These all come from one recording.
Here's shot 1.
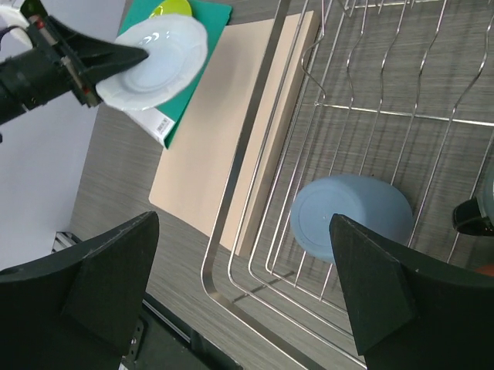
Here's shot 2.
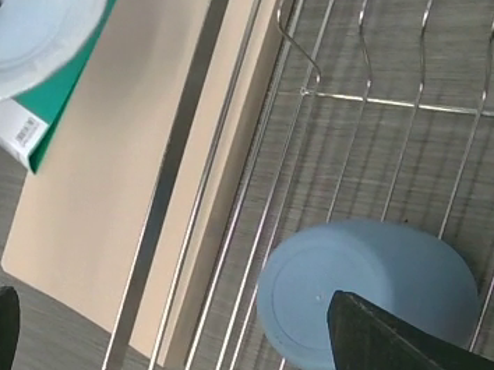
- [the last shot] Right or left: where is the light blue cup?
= right
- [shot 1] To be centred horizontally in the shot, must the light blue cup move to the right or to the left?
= left
